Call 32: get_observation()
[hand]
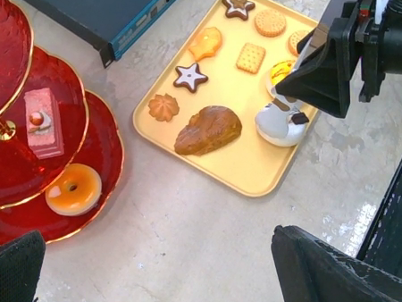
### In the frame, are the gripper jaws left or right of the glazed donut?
Right.

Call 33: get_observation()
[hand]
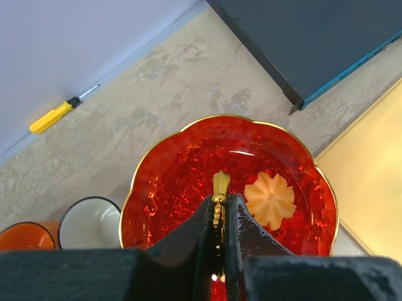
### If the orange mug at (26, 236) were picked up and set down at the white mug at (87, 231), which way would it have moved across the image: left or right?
Right.

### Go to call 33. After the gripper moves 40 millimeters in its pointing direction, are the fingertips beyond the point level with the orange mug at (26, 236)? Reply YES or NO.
NO.

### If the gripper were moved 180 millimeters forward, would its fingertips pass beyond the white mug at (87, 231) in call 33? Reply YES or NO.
YES.

